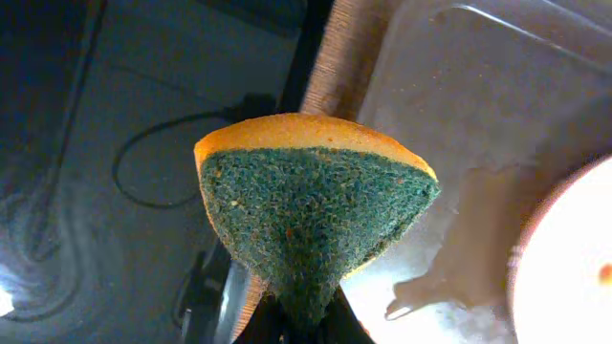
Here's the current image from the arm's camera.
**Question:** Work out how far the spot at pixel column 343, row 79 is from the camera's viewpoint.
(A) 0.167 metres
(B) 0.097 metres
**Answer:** A

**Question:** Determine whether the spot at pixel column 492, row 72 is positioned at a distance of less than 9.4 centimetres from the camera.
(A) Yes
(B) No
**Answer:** B

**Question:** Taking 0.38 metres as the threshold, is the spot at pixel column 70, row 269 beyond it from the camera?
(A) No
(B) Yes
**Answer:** A

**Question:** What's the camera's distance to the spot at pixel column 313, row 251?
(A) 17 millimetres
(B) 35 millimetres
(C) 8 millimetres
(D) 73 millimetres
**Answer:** D

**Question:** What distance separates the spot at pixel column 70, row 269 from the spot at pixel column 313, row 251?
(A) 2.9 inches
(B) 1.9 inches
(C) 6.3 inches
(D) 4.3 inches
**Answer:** C

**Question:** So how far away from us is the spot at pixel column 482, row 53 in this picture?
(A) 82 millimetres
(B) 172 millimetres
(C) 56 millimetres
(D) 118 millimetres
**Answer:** B

